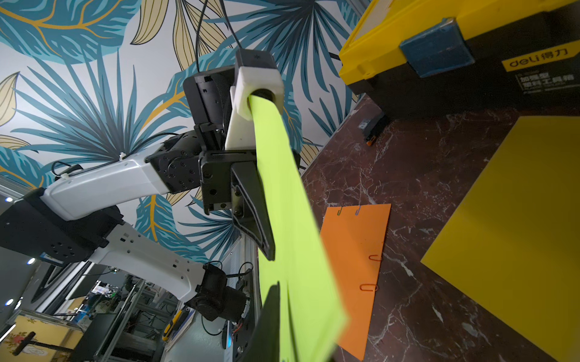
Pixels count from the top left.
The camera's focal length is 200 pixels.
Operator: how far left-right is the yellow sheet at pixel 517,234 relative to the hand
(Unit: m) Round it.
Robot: right: 0.23
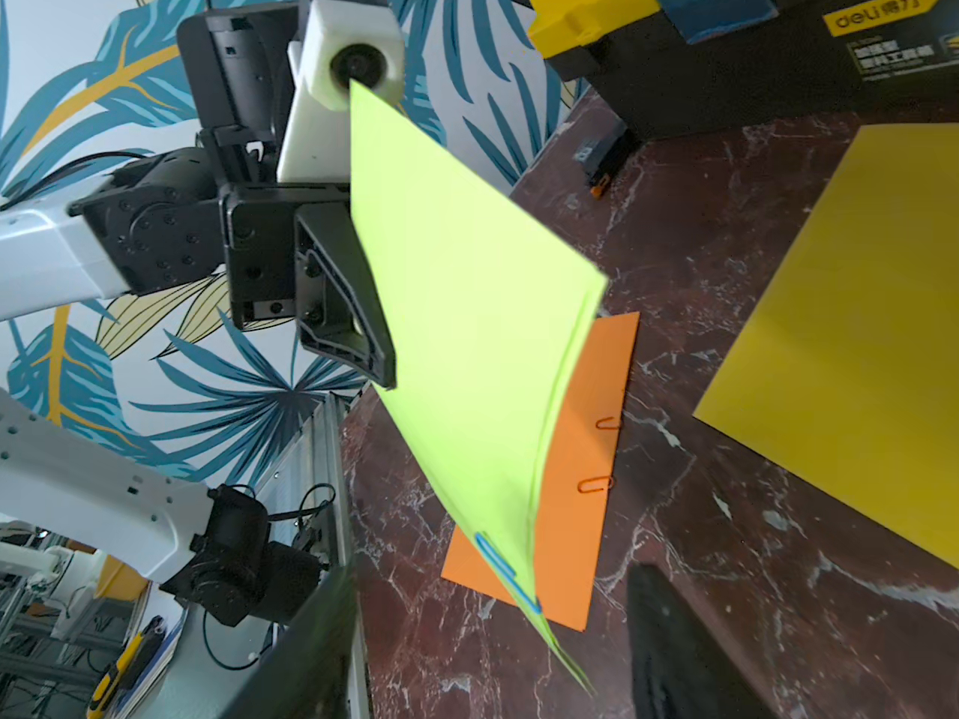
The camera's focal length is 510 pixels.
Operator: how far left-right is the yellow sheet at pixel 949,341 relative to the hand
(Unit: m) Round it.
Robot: right: 0.22
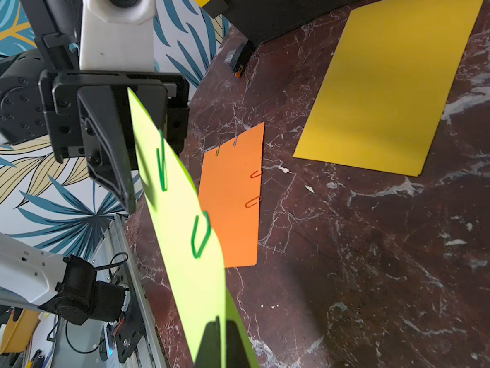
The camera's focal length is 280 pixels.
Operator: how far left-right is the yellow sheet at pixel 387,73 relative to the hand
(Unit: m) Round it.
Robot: right: 0.18
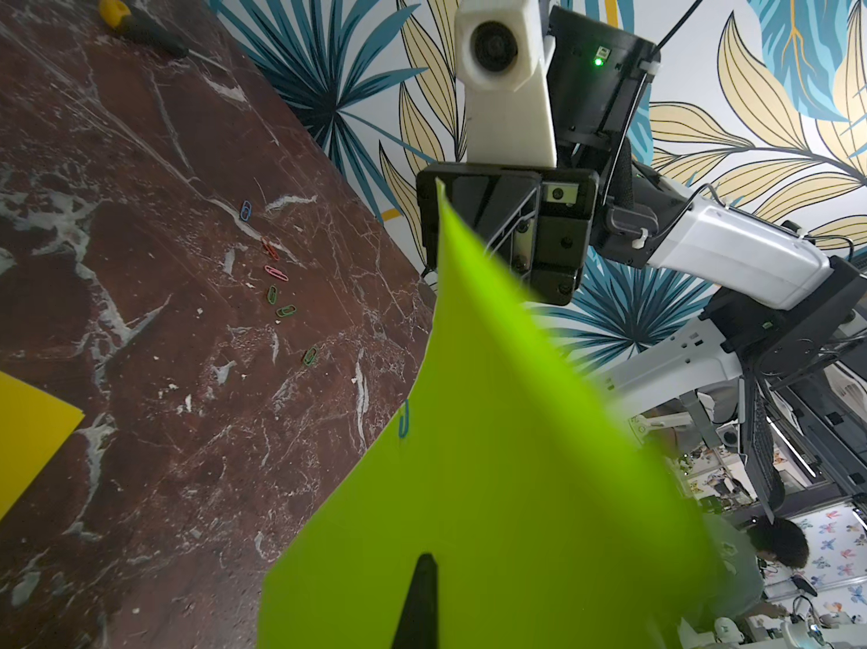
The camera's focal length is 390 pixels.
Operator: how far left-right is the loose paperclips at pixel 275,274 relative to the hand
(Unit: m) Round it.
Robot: left: 0.17
